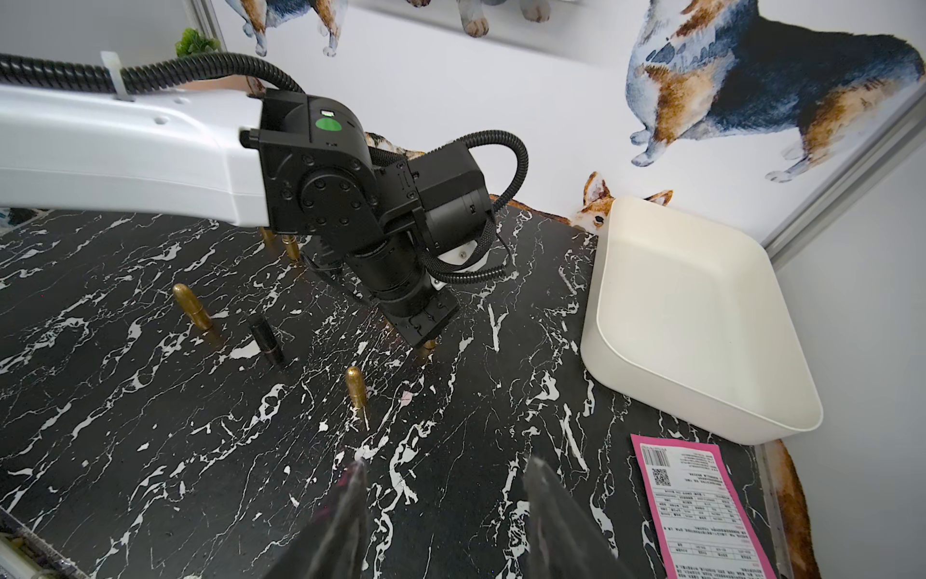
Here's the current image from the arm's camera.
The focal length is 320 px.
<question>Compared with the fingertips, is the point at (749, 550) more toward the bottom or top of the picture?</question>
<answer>bottom</answer>
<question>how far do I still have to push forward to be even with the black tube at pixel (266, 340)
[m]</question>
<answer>0.253</answer>
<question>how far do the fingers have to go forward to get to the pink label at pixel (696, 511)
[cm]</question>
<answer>15.6</answer>
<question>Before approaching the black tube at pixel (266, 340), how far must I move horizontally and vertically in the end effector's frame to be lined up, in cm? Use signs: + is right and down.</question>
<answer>-21.7, 12.8</answer>
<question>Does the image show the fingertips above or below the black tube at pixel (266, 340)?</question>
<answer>below</answer>
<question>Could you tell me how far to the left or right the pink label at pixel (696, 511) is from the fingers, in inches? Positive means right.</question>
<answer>10.5</answer>
